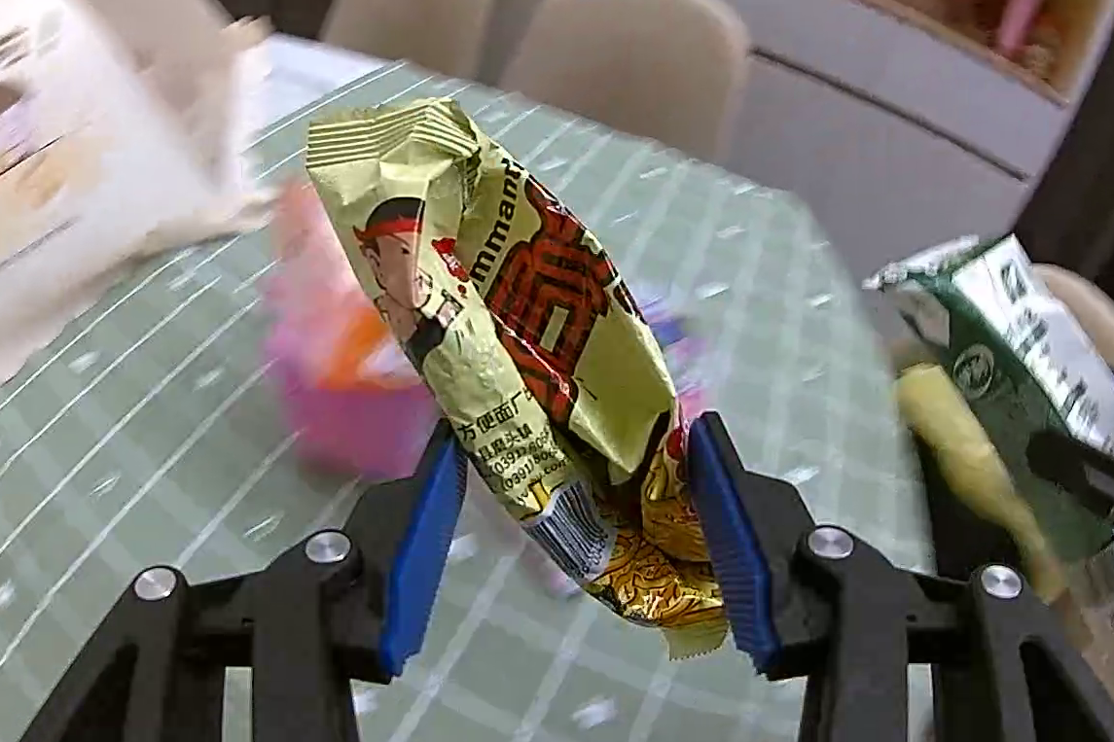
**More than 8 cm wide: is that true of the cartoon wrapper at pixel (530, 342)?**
no

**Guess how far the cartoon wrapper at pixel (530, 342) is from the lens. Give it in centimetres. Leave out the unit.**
11.9

